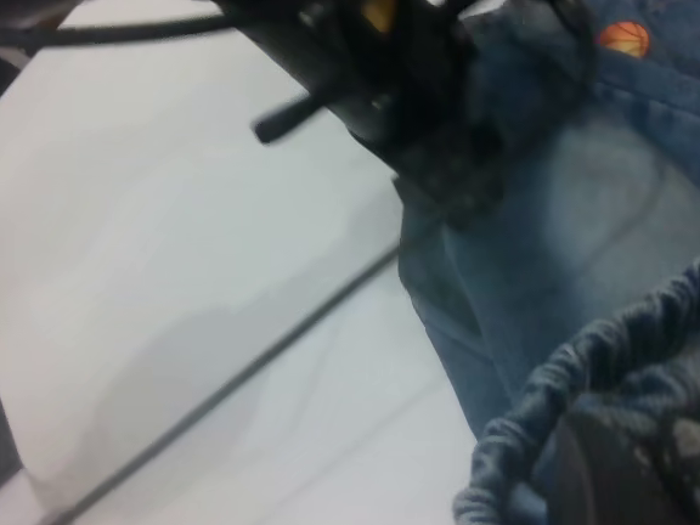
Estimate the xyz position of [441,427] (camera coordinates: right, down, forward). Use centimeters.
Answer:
(4.6, 8.3, 37.4)

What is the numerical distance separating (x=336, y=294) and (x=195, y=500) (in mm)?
148

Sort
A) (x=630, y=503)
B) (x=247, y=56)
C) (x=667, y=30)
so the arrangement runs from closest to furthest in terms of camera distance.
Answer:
(x=630, y=503) → (x=667, y=30) → (x=247, y=56)

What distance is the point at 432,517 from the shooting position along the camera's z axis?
1.179 feet

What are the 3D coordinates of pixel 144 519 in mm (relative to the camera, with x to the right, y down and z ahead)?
(-128, 160, 461)

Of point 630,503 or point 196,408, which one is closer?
point 630,503

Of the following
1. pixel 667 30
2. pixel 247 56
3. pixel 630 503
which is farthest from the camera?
pixel 247 56

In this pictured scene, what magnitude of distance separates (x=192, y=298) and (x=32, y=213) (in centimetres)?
23.1

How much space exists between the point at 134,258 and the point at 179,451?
6.27 inches

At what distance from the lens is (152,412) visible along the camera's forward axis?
0.488 metres

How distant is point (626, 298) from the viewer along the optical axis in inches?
13.02

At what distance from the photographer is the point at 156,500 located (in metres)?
0.461

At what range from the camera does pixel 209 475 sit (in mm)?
441

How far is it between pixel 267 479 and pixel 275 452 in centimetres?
1.5

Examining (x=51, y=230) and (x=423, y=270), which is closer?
(x=423, y=270)

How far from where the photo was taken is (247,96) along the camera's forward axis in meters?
0.542

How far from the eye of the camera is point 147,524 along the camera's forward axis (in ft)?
1.502

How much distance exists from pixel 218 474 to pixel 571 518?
0.374 meters

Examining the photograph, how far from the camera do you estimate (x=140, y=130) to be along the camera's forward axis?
0.599 meters

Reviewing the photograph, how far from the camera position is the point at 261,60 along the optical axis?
54.8cm

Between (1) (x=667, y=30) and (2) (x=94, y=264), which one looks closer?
(1) (x=667, y=30)

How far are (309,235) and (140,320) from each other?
0.494 feet

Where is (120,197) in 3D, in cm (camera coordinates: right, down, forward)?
(-18.1, -5.1, 58.3)
